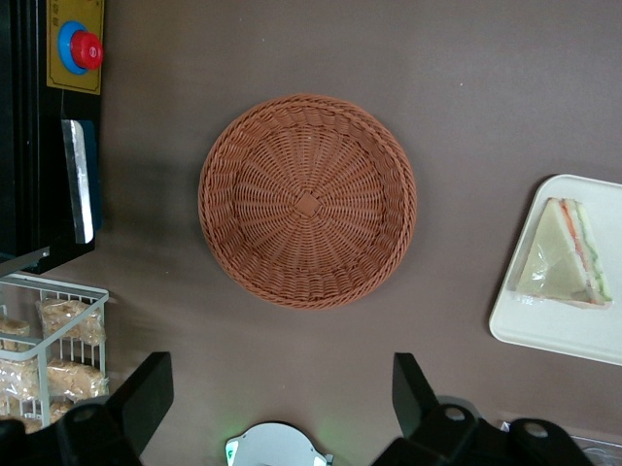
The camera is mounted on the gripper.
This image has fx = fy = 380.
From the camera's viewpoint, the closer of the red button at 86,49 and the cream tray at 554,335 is the red button.
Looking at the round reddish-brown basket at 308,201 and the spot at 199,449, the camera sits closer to the round reddish-brown basket at 308,201.
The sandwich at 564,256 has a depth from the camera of 544 mm.
